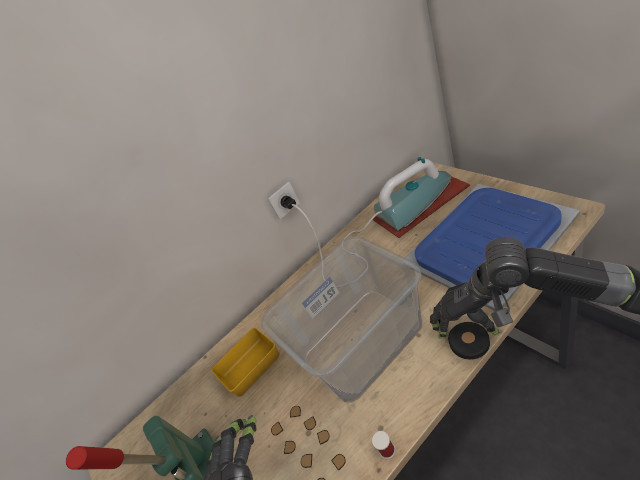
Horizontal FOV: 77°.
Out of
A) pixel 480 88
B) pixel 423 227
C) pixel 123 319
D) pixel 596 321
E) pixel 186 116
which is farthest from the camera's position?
pixel 596 321

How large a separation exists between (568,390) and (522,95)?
1.10 m

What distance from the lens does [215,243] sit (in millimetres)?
1096

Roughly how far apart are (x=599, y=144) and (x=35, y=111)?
1.42 meters

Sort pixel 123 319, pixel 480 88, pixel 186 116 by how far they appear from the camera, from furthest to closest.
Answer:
1. pixel 480 88
2. pixel 123 319
3. pixel 186 116

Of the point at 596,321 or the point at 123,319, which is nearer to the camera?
the point at 123,319

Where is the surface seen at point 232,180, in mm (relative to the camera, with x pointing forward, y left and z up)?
(1063, 232, 158)

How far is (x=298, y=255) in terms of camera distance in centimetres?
130.1

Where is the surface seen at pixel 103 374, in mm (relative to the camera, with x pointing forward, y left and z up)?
(1022, 552, -343)

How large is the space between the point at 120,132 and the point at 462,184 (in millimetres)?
992

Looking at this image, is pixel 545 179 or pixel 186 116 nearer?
pixel 186 116

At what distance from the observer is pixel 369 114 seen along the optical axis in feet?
4.22

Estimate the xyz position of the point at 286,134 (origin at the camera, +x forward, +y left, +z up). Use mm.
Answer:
(1119, 93, 294)

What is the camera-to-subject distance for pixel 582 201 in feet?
3.56

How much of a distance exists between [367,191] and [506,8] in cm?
65.6

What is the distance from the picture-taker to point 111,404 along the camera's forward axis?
1065 mm

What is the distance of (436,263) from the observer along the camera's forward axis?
41.80 inches

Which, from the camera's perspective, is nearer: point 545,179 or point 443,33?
point 443,33

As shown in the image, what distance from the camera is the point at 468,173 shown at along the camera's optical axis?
133.4cm

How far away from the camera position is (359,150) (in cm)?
131.2

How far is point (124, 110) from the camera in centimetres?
85.0

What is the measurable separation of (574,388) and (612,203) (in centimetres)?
72.2

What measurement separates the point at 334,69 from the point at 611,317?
4.682ft
